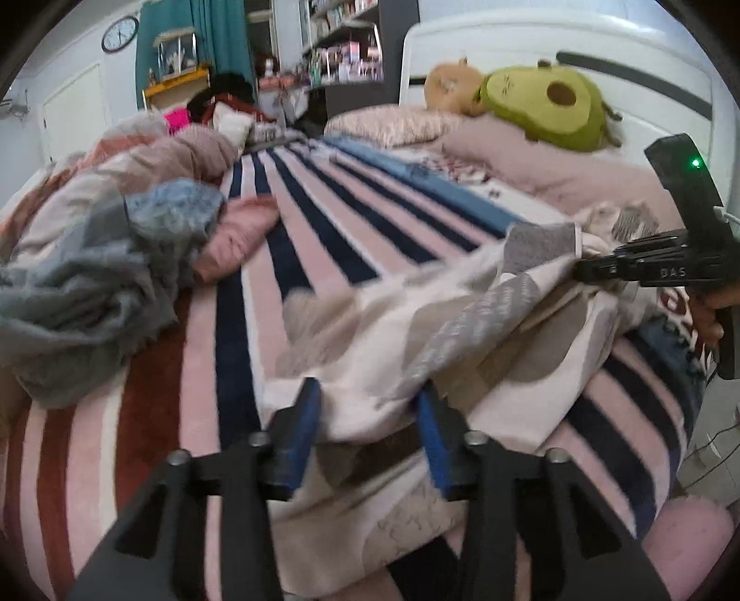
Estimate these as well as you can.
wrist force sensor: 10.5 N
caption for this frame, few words Grippers handling cloth on a bed
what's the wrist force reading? 10.5 N
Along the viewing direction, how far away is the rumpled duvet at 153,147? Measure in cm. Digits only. 43.0
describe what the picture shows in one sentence A wrist or gripper camera view of a messy bedroom, with a pale patterned cloth on a striped bed, a second black gripper at the right holding the cloth, and clothes and bedding piled on the left.
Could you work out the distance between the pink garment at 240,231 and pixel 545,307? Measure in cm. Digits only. 34.6
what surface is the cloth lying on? It's on a bed with a striped cover.
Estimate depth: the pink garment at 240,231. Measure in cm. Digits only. 33.4
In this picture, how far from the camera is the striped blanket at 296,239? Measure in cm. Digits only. 36.5
